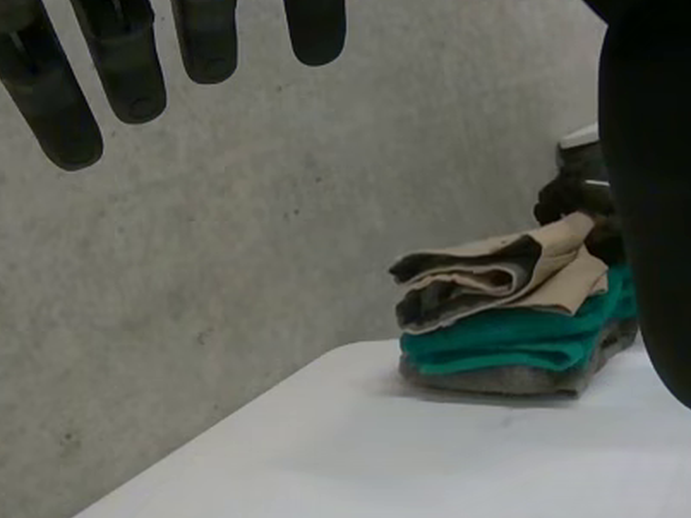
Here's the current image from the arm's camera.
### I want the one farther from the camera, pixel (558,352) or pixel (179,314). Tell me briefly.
Looks like pixel (179,314).

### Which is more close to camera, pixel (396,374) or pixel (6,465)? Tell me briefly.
The nearer one is pixel (6,465).

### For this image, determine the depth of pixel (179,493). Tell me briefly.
Estimated at 26 in.

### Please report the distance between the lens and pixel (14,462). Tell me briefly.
Approximately 25 in.

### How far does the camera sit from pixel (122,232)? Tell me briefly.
Somewhere near 30 in.

